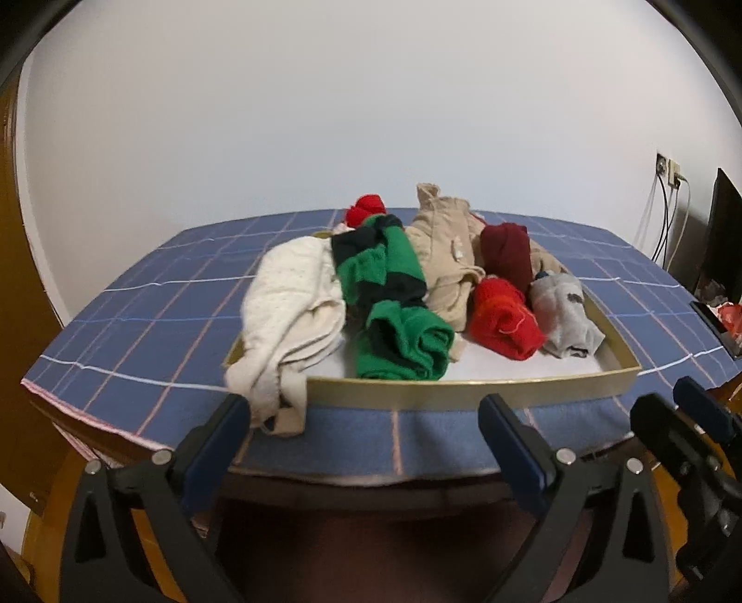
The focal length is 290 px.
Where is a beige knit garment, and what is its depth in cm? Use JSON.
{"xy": [292, 306], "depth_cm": 17.7}
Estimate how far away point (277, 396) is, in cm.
16.1
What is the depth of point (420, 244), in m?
0.227
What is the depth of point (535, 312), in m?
0.223
